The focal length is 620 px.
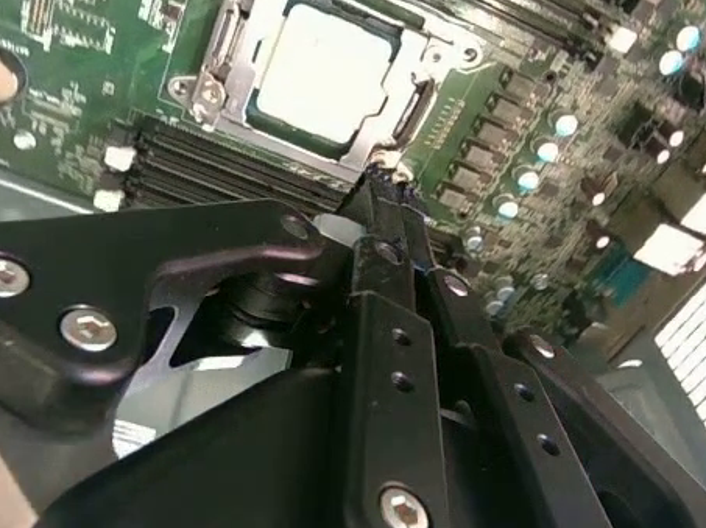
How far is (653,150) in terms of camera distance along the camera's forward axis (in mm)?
238

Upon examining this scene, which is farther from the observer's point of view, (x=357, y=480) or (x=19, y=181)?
(x=19, y=181)

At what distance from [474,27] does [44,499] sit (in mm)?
205

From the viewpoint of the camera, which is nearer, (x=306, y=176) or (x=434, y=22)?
(x=434, y=22)

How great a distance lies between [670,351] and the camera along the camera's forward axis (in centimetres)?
24.5

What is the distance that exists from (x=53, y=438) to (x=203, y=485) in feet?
0.059

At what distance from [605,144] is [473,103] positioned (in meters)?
0.057

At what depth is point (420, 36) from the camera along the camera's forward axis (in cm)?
21.4

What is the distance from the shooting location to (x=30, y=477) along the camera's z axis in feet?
0.206

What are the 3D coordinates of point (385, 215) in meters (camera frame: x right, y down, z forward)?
(0.007, -0.011, 0.141)

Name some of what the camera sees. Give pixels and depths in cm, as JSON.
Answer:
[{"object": "cpu cover", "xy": [222, 36], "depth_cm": 21.4}]

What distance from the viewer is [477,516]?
76 mm

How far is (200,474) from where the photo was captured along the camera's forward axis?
0.065 m

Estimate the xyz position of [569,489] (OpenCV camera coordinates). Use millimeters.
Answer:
(26, 28, 77)

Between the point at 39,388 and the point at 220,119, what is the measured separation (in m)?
0.186

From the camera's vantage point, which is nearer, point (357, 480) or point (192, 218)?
point (357, 480)

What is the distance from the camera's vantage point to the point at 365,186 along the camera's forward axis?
0.155 m

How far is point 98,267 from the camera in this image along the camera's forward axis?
78mm
